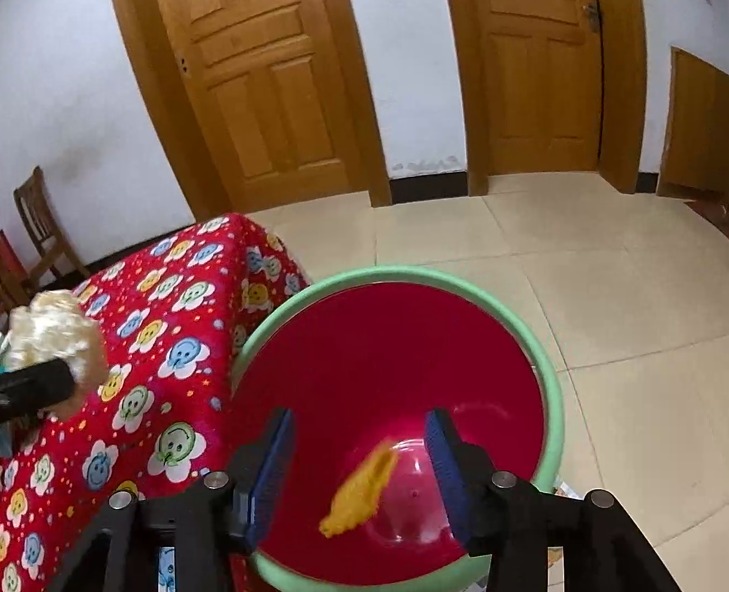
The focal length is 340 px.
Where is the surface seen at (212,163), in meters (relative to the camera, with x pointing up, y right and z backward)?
(0.710, -0.789, -1.562)

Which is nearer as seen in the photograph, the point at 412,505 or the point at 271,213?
the point at 412,505

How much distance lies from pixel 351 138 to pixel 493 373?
148.5 centimetres

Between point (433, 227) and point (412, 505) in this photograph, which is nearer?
point (412, 505)

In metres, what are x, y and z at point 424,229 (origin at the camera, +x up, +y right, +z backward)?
(0.268, 0.237, -1.326)

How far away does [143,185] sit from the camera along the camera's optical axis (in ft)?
4.646

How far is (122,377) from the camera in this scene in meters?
0.208

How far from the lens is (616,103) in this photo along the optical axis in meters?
1.166

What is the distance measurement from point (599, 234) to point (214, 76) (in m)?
1.840

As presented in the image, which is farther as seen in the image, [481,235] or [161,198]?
[161,198]

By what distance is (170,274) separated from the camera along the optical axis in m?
0.314

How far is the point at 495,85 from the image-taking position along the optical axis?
1295 millimetres

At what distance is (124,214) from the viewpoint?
1.514 metres

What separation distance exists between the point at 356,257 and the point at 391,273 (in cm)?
100.0

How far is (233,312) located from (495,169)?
167.3 centimetres

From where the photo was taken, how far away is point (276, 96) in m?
1.358

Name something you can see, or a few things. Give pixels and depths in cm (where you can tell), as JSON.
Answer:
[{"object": "bin", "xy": [549, 390], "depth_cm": 17.1}, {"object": "yellow foam net", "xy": [361, 491]}]

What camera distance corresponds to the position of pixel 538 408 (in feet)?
0.597
